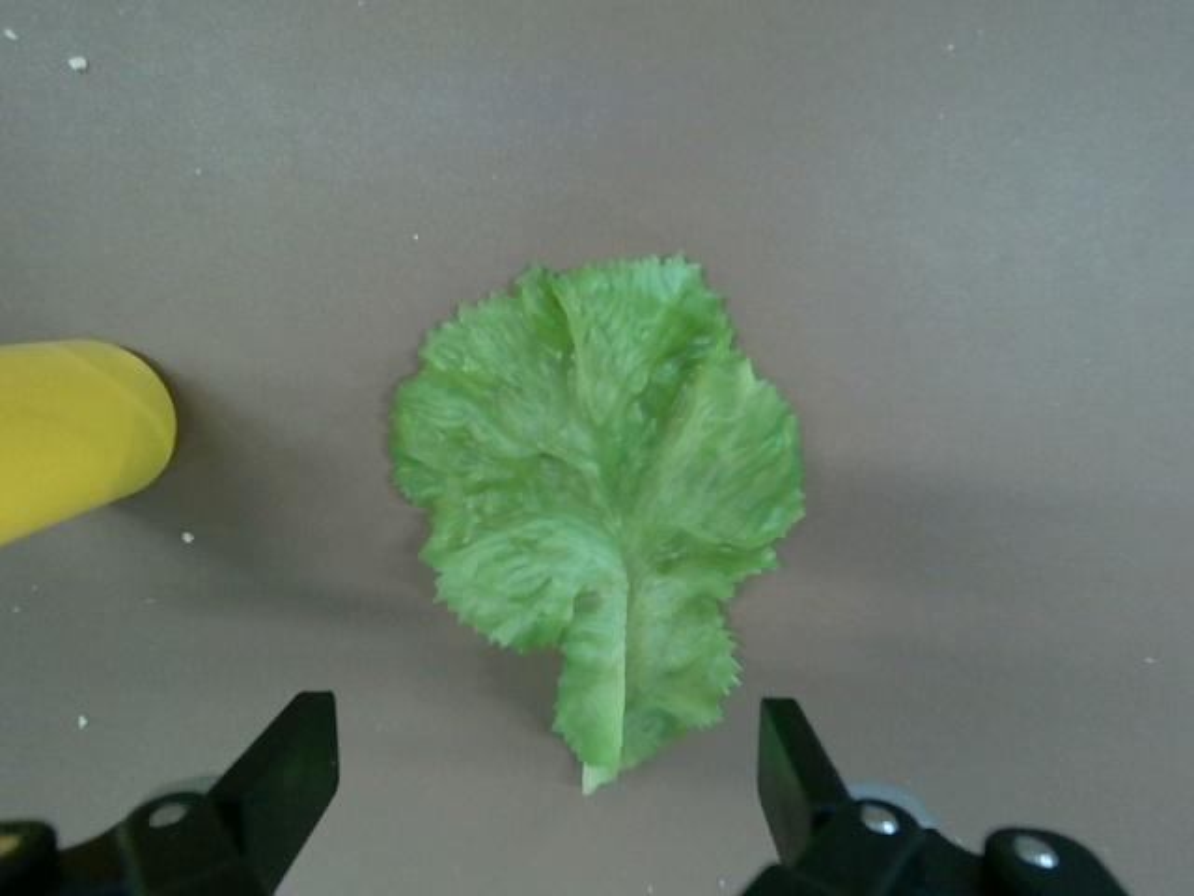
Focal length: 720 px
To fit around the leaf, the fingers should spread 11.2 centimeters.
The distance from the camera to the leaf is 21.6 centimeters.
